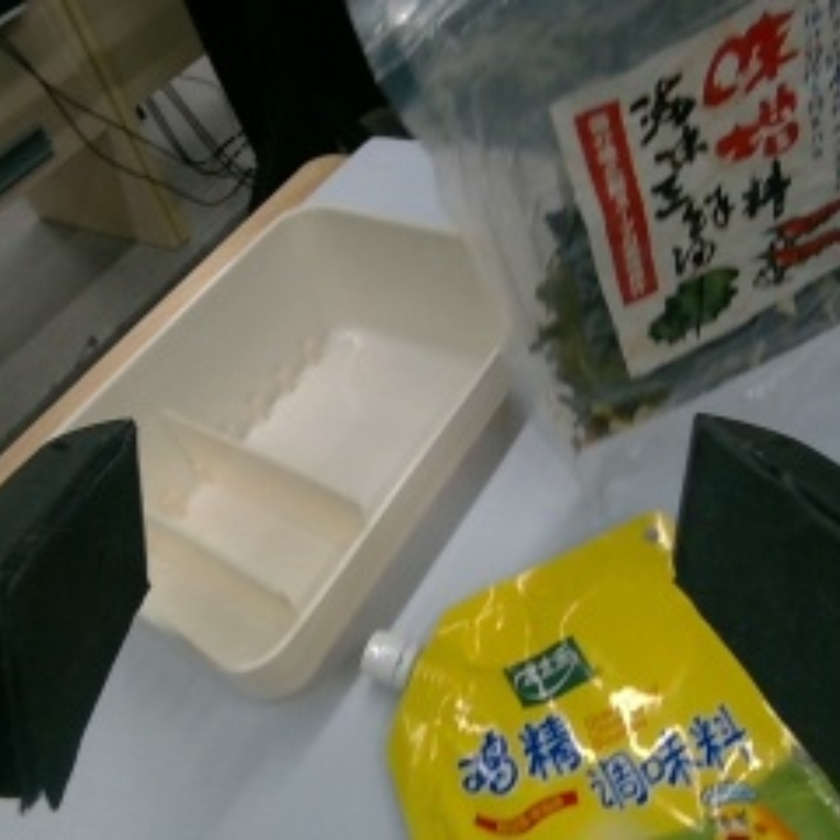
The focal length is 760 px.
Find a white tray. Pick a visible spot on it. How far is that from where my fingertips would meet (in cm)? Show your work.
Where the fingertips would meet: at (398, 470), depth ≈ 11.4 cm
White tray: at (313, 393), depth ≈ 45.1 cm
Ahead = object depth - fingertip depth = 45.1 - 11.4 = 33.7 cm
Right of the fingertips ≈ -2.2 cm
Down from the fingertips ≈ -2.3 cm
Total distance = √(ahead² + right² + down²) = √(33.7² + (-2.2)² + (-2.3)²) = 33.8 cm
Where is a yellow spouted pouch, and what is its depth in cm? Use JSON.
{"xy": [586, 726], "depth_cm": 28.7}
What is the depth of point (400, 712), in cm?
30.3
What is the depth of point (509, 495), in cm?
37.3
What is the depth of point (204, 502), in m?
0.415
